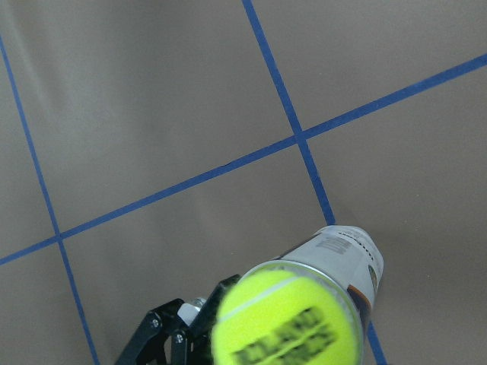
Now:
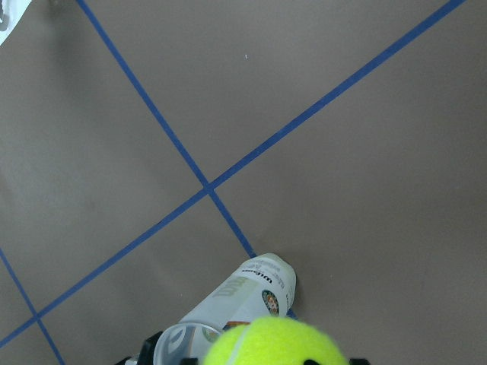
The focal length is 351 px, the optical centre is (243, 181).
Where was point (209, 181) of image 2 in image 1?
[303, 129]
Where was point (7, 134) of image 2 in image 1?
[72, 26]
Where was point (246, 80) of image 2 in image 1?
[386, 14]
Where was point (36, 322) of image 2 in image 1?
[56, 243]
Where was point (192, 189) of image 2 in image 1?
[280, 135]
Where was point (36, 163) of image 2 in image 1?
[97, 66]
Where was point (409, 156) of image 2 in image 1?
out of view
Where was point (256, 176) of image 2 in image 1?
[365, 134]
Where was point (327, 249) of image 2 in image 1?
[433, 242]
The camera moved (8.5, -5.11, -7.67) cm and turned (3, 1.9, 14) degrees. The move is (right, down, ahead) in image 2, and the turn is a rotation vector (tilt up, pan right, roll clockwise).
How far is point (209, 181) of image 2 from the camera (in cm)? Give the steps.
Same point in image 1: (303, 129)
Lens distortion: small
Without the rotation = (303, 129) rotated by (-3, -1.9, -14) degrees = (279, 136)
Parallax in x = 279 − 209 = 70 px
Pixels from centre = 279 − 243 = 36 px
Depth = (focal length × move right − pixels from centre × move ahead) ÷ parallax = (351 × 8.5 − 36 × (-7.67)) ÷ 70 = (2983.5 − (-276.12)) ÷ 70 = 3259.62 ÷ 70 = 46.6 cm
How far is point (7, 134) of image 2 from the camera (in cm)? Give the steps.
Same point in image 1: (72, 26)
Lens distortion: small
Without the rotation = (72, 26) rotated by (-3, -1.9, -14) degrees = (30, 92)
Parallax in y = 92 − 134 = -42 px
Pixels from centre = 92 − 181 = -89 px
Depth = (focal length × move down − pixels from centre × move ahead) ÷ parallax = (351 × (-5.11) − (-89) × (-7.67)) ÷ (-42) = (-1793.61 − 682.63) ÷ (-42) = -2476.24 ÷ (-42) = 59.0 cm
